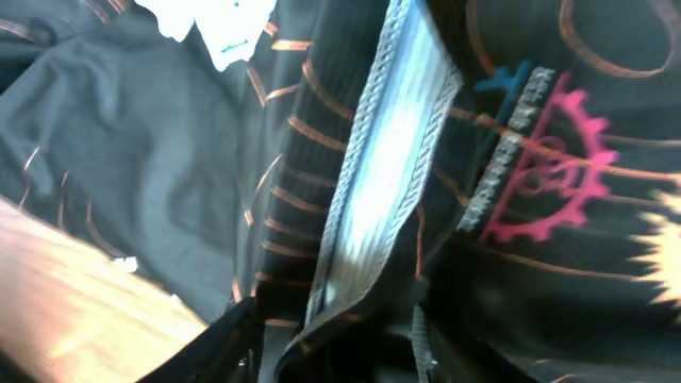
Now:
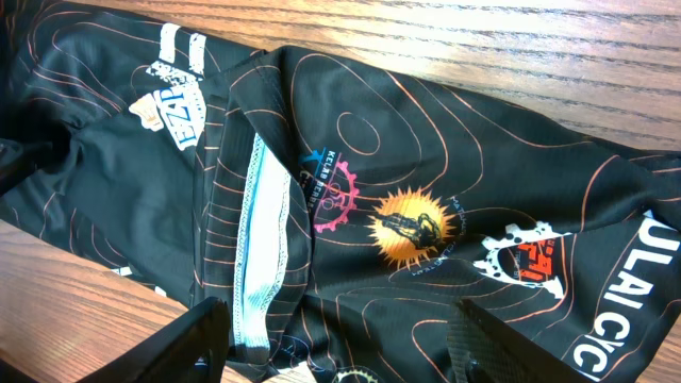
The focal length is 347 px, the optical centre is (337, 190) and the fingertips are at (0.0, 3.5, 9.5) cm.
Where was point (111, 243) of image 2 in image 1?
[109, 223]
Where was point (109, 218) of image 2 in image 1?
[105, 187]
